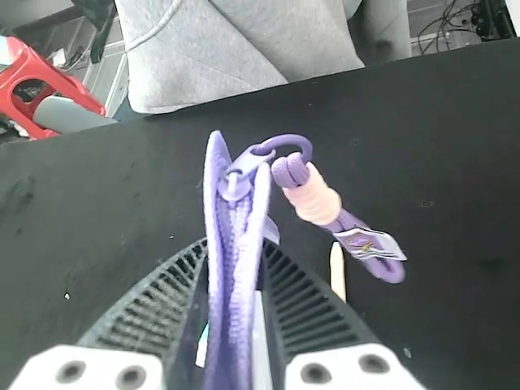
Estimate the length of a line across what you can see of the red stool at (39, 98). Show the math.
Actual size ≈ 27.6 cm
Edges: (21, 125), (60, 70)
Size in the image = √((60 − 21)² + (125 − 70)²) = 67 px
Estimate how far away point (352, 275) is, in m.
0.324
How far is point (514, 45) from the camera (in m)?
0.353
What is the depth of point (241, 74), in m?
0.449
